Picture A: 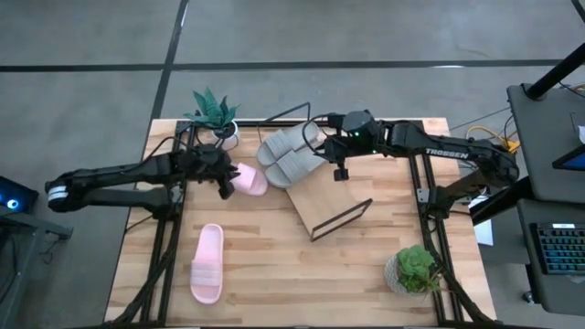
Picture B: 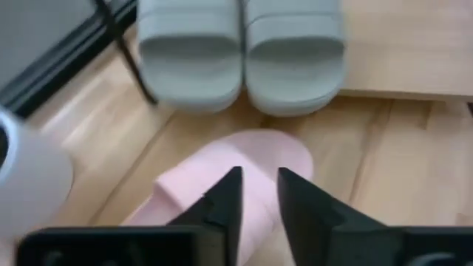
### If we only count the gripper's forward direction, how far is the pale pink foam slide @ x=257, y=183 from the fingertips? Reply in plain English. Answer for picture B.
The forward distance from the fingertips along the gripper's axis to the pale pink foam slide @ x=257, y=183 is 7.2 centimetres.

